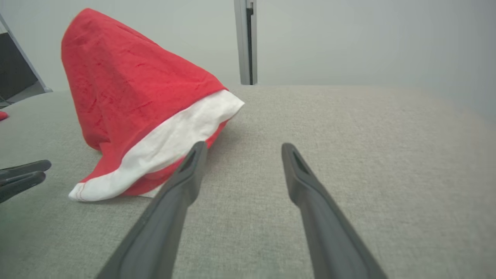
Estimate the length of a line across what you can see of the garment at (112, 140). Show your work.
Physical size ≈ 17.3 cm
Edge pixels: (79, 200), (165, 49)
Size in pixels = √((165 - 79)² + (200 - 49)²) = 174 px
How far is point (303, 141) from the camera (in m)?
0.24
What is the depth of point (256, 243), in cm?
15.1
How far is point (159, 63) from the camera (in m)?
0.18
